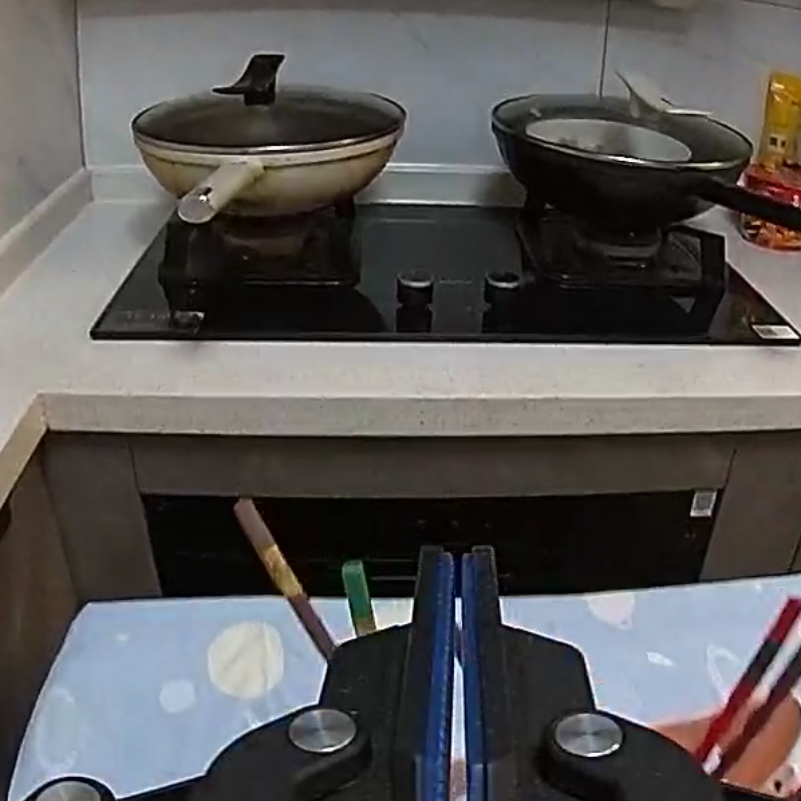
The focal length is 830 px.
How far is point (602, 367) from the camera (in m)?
0.794
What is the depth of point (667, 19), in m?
1.158
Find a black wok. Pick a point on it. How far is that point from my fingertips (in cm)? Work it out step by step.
Where the fingertips would meet: pixel (456, 568), depth: about 13.1 cm
Black wok: pixel (607, 188), depth: about 89.8 cm
Forward = object depth - fingertip depth = 89.8 - 13.1 = 76.7 cm
Right of the fingertips: about 16.7 cm
Down from the fingertips: about -22.0 cm
Straight-line distance = sqrt(forward^2 + right^2 + down^2) = sqrt(76.7^2 + 16.7^2 + (-22.0)^2) = 81.5 cm
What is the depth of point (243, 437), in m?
0.732
